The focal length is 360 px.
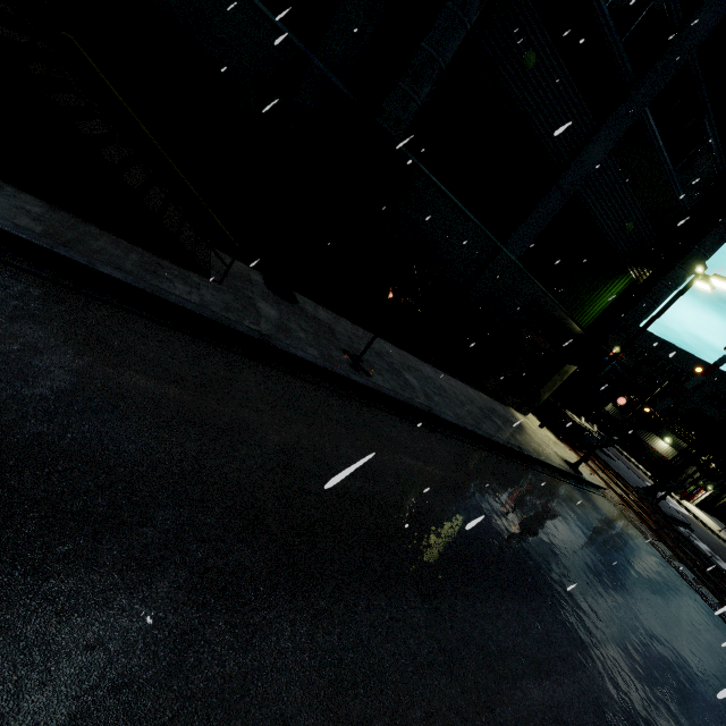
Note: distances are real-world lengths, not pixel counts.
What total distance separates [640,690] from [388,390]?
685 cm

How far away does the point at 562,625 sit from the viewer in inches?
238

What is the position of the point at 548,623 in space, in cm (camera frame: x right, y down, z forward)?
(300, 421, 586)

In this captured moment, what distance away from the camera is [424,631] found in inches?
165

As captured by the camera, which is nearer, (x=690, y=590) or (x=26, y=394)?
(x=26, y=394)

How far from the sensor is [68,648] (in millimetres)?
2332

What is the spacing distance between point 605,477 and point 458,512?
17139 millimetres

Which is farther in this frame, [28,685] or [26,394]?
[26,394]

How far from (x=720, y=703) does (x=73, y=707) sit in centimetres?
1146

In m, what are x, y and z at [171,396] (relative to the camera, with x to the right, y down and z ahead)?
(-2.47, 0.43, 4.70)

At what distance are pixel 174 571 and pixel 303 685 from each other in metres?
1.43

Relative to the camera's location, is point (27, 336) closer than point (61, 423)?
No

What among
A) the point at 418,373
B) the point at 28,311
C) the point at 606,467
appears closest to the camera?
the point at 28,311

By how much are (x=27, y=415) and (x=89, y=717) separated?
2.49 metres

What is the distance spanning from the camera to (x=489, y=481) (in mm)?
9242

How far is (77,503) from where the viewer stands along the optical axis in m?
3.03

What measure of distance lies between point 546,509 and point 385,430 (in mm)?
5880

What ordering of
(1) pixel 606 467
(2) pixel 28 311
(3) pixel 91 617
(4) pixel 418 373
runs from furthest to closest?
1. (1) pixel 606 467
2. (4) pixel 418 373
3. (2) pixel 28 311
4. (3) pixel 91 617

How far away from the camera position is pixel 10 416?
3.25 meters

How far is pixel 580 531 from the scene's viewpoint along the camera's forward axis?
1054 cm

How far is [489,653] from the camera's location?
4.54 metres

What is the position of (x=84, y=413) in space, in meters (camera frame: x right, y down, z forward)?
(-2.86, 0.52, 3.73)

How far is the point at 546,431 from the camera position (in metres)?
19.4
